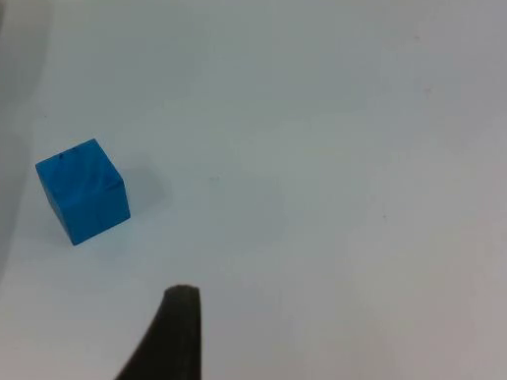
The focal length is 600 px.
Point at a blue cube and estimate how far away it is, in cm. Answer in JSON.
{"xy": [83, 186], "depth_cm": 42.6}
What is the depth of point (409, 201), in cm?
46.8
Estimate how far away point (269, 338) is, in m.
0.402
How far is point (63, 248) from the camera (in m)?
0.450
